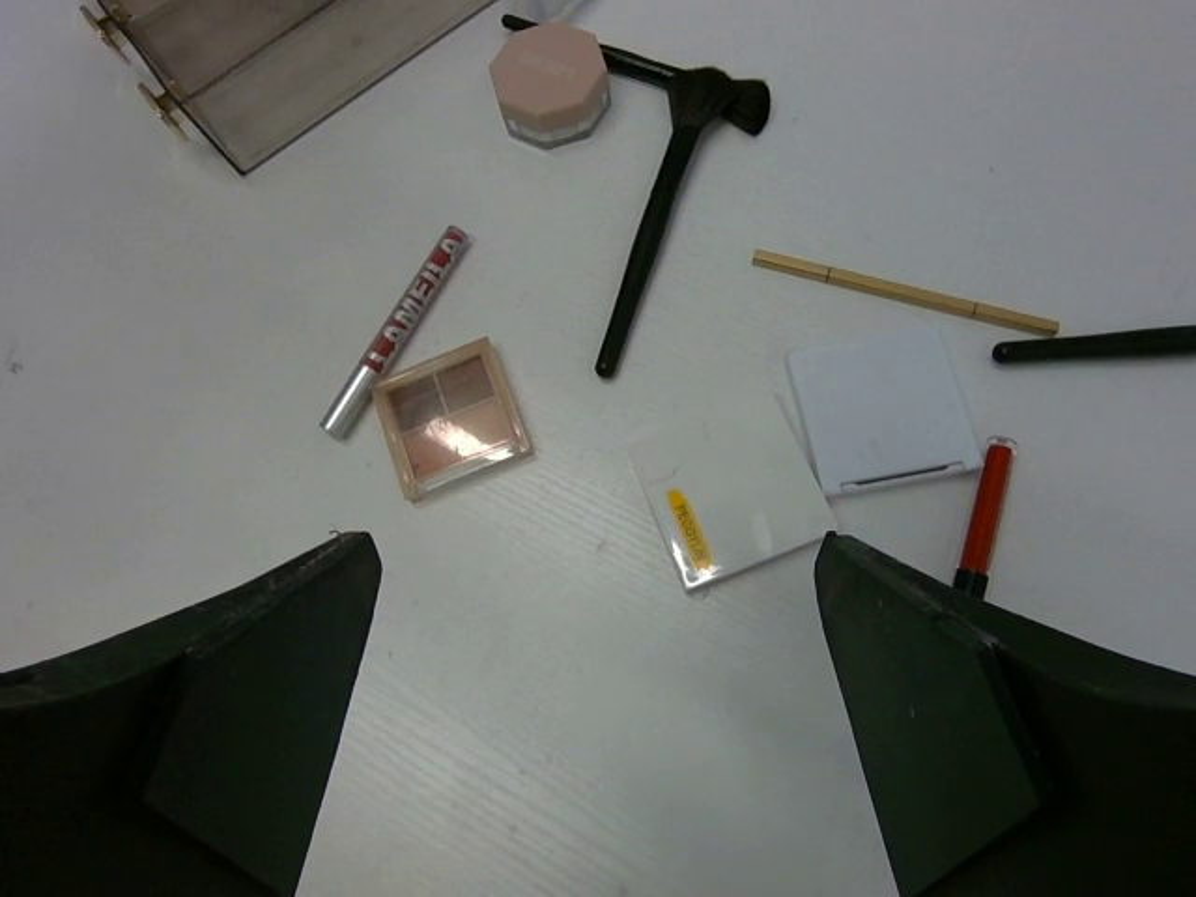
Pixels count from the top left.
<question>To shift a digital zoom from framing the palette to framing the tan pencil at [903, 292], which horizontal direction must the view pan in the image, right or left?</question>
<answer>Right.</answer>
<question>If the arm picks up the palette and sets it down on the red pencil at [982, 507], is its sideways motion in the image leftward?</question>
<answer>No.</answer>
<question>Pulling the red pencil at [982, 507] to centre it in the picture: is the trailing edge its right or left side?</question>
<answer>Right.</answer>
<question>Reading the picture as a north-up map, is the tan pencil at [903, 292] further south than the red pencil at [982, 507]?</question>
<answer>No.</answer>
